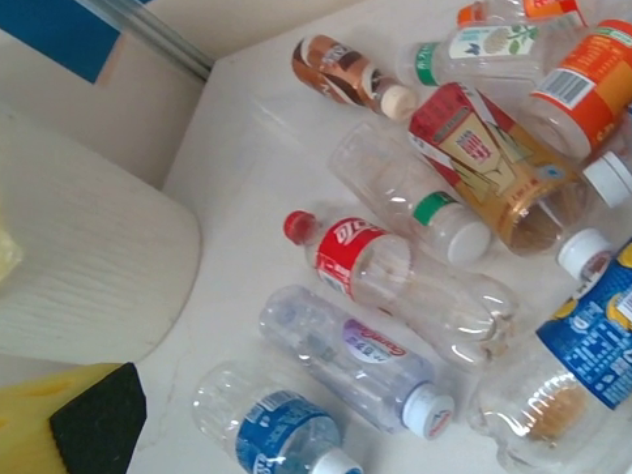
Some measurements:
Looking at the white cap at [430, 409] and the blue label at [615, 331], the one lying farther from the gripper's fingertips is the white cap.
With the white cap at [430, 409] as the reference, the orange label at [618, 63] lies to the right in the picture.
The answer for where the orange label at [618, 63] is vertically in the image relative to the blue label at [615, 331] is up.
